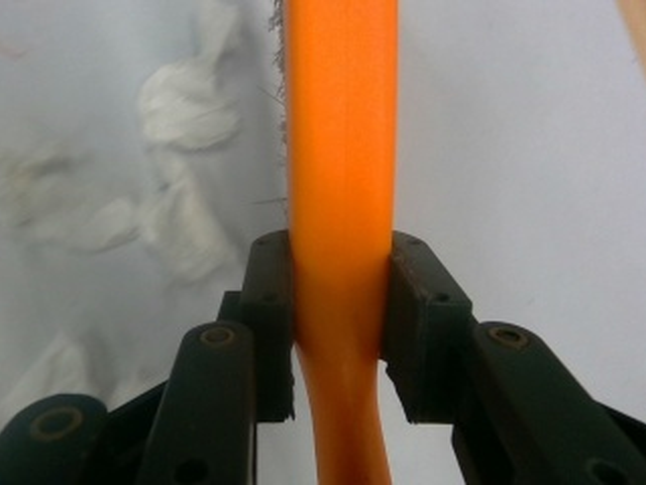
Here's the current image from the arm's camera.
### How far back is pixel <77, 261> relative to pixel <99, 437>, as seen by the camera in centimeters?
11.5

